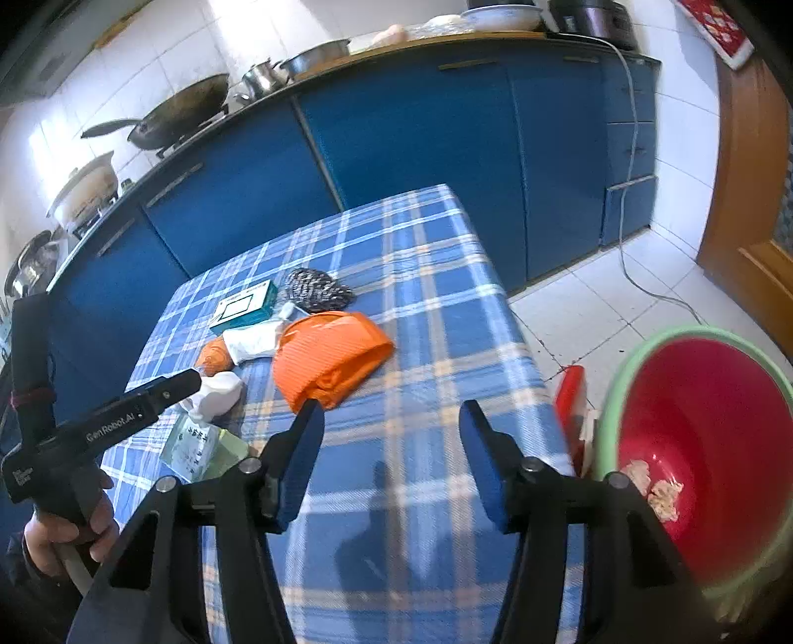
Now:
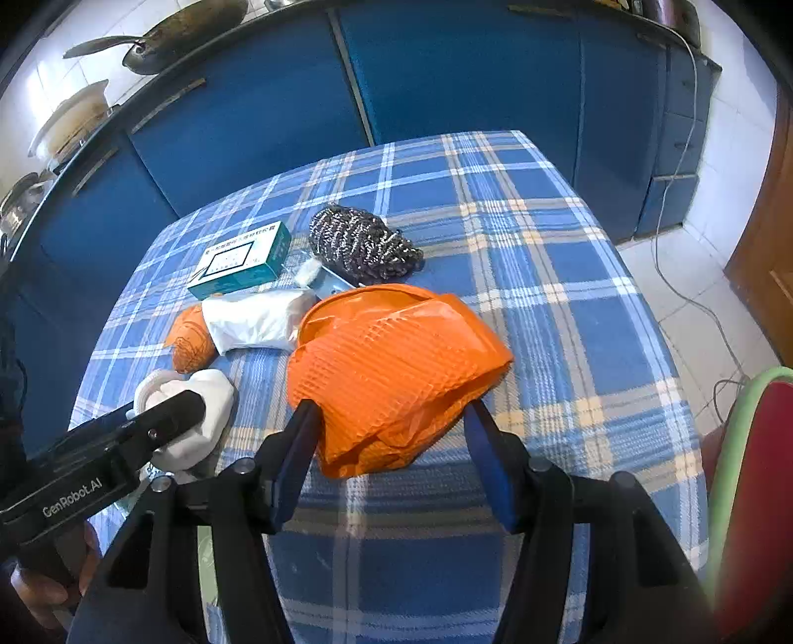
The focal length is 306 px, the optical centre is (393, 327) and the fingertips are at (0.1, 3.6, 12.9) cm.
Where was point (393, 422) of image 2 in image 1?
[321, 376]
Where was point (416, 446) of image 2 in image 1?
[338, 390]
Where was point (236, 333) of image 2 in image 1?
[246, 349]
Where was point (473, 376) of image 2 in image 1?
[364, 351]
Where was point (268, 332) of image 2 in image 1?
[264, 346]
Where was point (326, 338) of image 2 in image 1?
[293, 341]
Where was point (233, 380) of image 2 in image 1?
[244, 378]
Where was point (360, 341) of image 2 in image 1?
[308, 340]
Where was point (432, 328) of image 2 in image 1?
[343, 329]
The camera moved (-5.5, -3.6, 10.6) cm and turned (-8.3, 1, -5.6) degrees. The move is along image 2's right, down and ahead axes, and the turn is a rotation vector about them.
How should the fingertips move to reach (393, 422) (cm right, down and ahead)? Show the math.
Same point in image 1: (321, 376)
Lens distortion: small
Corrected for the turn = (321, 376) rotated by (8.3, -1, 5.6) degrees = (314, 324)
Shift in y = 324 - 422 = -98 px
Pixels from centre = 324 - 327 = -3 px
Depth = (focal length × move down - pixels from centre × move ahead) / shift = (306 × (-3.6) - (-3) × 10.6) / (-98) = (-1101.6 - (-31.8)) / (-98) = -1069.8 / (-98) = 10.9 cm
Right of the camera = (x - centre x) × depth / focal length = (393 - 393) × 10.9 / 306 = 0.0 cm
Down from the camera = (y - centre y) × depth / focal length = (422 - 327) × 10.9 / 306 = 3.4 cm
Offset = (right, down, depth) - fingertips = (0.0, 3.4, 10.9) - (0.1, 3.6, 12.9) = (-0.1, -0.2, -2.0) cm
Would the fingertips close on that exact spot? yes
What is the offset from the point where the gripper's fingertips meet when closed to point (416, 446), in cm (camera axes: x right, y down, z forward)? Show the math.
Same point in image 1: (338, 390)
Lens distortion: small
Corrected for the turn = (338, 390) rotated by (8.3, -1, 5.6) degrees = (330, 339)
Shift in y = 339 - 446 = -107 px
Pixels from centre = 339 - 327 = 12 px
Depth = (focal length × move down - pixels from centre × move ahead) / shift = (306 × (-3.6) - 12 × 10.6) / (-107) = (-1101.6 - 127.2) / (-107) = -1228.8 / (-107) = 11.5 cm
Right of the camera ≈ 0.9 cm
Down from the camera ≈ 4.7 cm
Offset = (right, down, depth) - fingertips = (0.9, 4.7, 11.5) - (0.1, 3.6, 12.9) = (0.8, 1.1, -1.4) cm
Would the fingertips close on that exact spot? yes
